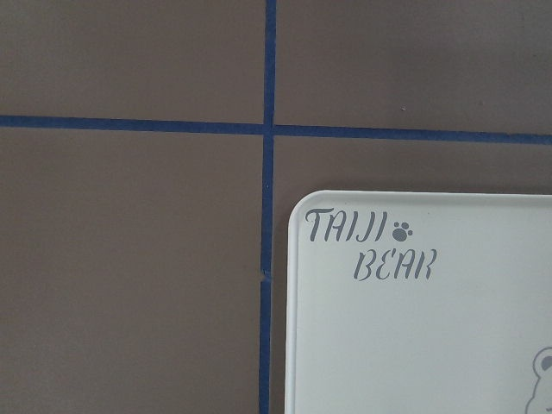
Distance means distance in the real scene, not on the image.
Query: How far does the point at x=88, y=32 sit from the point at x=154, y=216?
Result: 17.1 centimetres
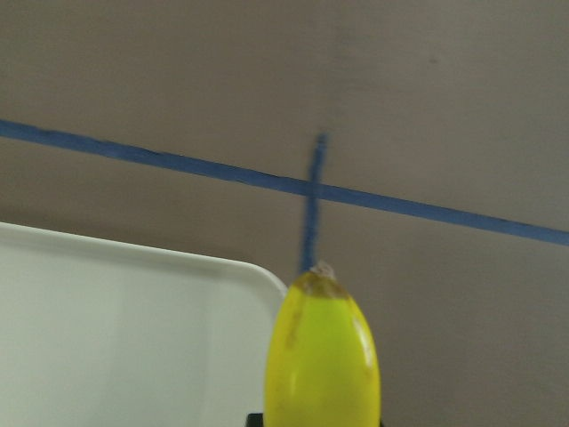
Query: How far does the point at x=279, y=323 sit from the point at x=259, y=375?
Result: 11.0 centimetres
